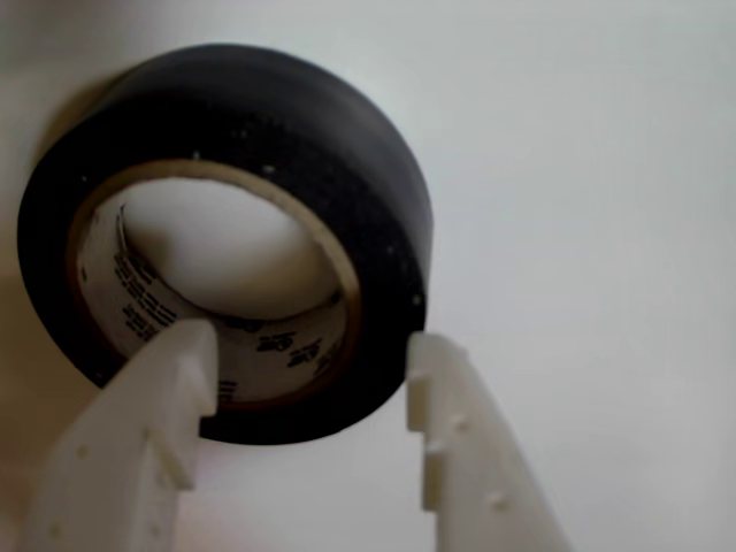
(1) Between the spot at pixel (246, 170) and the spot at pixel (461, 92), which is nearer the lens?
Solution: the spot at pixel (246, 170)
(2) What's the camera's distance to the spot at pixel (169, 191)? No need to be exact. Write numbers in words.
Solution: twelve centimetres
(3) How far away from the viewer does the spot at pixel (193, 288) sit? No need to be exact. Write numbers in words.
Solution: thirteen centimetres
(4) So how far is the spot at pixel (461, 92) from the spot at pixel (169, 191)? No need to be exact. Write numbers in words.
Solution: twelve centimetres
